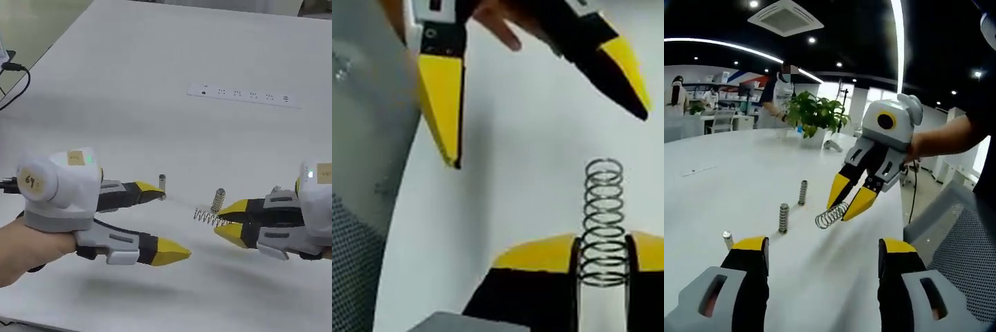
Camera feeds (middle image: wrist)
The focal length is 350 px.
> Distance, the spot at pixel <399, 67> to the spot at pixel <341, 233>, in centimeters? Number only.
18.4
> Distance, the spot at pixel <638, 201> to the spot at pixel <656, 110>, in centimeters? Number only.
11.6
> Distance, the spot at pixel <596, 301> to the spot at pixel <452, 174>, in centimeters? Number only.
14.9
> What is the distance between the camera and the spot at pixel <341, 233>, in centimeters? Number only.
24.1
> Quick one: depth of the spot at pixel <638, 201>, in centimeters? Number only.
23.9
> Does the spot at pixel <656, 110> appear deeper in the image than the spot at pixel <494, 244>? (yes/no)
yes
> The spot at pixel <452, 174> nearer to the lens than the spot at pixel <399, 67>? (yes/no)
yes
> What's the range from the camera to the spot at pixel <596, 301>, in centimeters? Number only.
19.5
